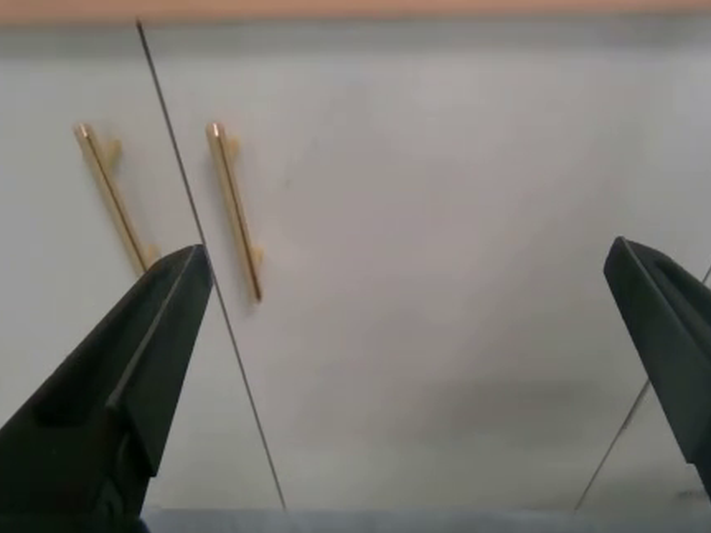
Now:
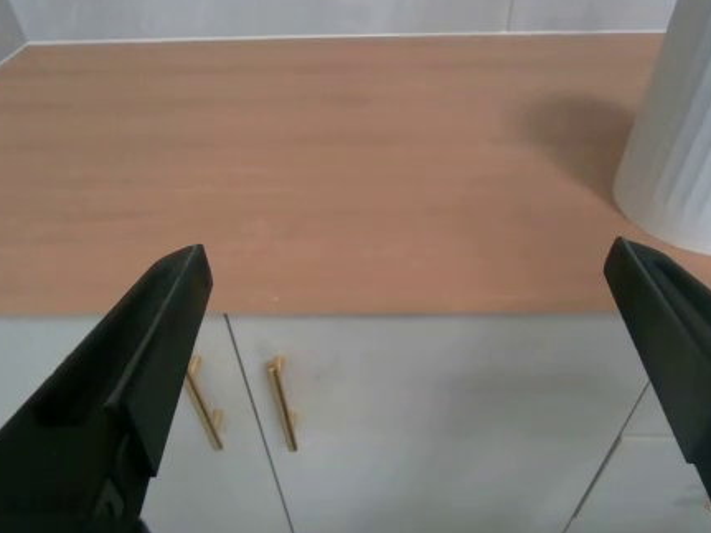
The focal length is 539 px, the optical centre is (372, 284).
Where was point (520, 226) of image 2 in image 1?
out of view
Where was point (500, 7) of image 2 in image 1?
out of view
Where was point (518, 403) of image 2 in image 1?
[573, 228]
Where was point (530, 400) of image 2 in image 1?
[591, 220]
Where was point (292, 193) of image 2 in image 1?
out of view
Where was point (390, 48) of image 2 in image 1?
out of view
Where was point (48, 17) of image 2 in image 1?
out of view
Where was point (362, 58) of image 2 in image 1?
out of view
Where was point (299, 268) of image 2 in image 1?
out of view
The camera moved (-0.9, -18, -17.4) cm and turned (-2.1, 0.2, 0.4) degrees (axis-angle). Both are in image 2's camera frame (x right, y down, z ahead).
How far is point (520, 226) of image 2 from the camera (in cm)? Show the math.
Same point in image 1: out of view, so can't triangulate
Estimated depth ~ 50.7 cm
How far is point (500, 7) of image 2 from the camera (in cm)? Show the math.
Same point in image 1: out of view, so can't triangulate
Estimated depth ~ 84.6 cm
